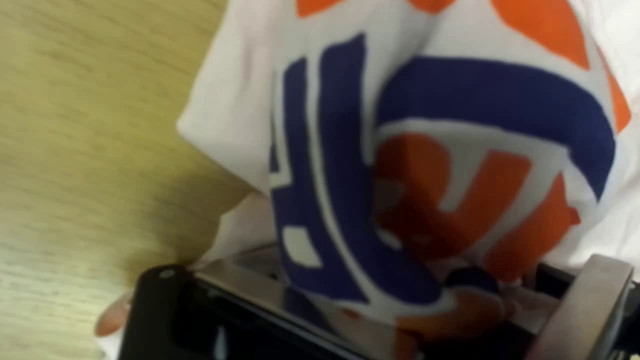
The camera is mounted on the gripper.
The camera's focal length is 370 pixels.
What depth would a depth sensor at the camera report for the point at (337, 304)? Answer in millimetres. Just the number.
89
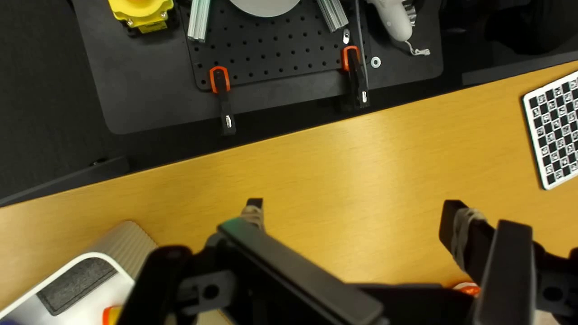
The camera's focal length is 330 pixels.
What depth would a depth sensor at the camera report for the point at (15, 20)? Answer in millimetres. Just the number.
1155
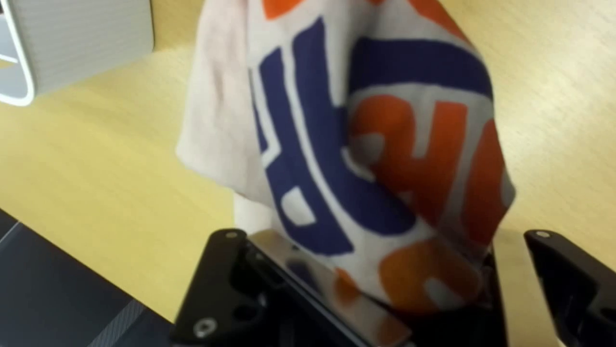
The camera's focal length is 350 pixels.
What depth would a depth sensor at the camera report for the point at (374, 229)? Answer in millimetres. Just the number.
82
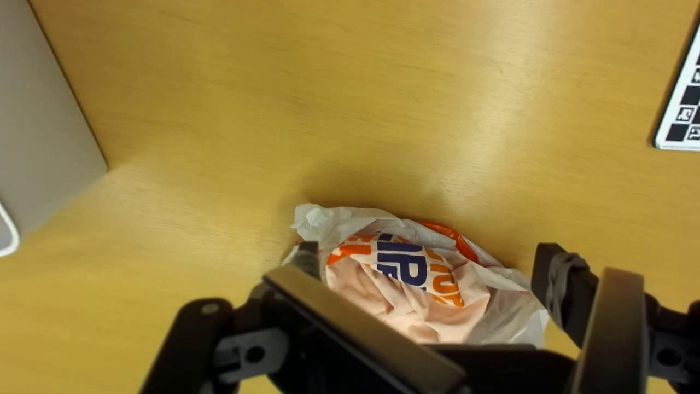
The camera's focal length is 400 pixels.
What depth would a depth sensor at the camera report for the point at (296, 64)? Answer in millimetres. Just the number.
431
